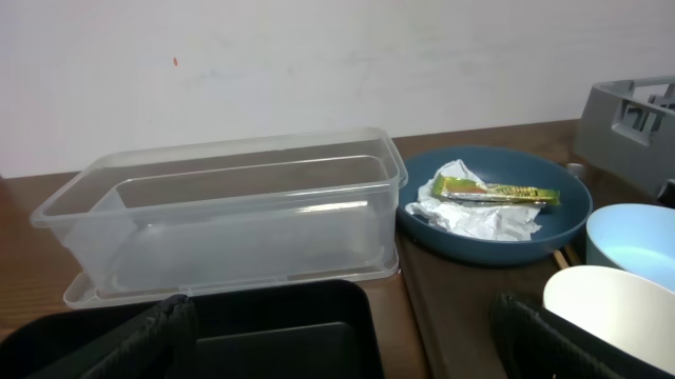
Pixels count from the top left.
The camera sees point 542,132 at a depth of 60.7 centimeters.
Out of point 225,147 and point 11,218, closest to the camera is point 225,147.
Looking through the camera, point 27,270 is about 38.7 centimeters away.
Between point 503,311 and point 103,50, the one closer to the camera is point 503,311.
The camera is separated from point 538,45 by 57.2 centimeters.
